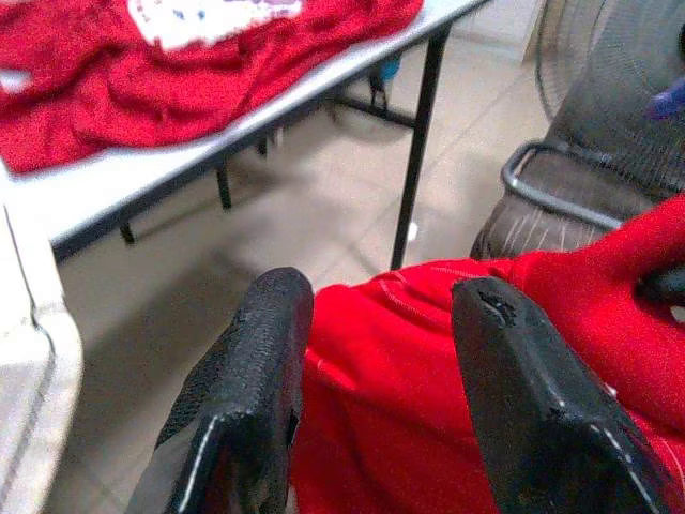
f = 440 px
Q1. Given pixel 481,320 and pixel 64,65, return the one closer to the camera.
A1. Pixel 481,320 is nearer.

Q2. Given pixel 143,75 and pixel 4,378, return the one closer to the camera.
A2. Pixel 4,378 is nearer.

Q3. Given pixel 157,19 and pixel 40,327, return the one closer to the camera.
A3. Pixel 40,327 is nearer.

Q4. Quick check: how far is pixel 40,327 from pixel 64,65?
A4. 10.4 inches or so.

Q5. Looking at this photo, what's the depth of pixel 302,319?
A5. Looks like 3.3 inches.

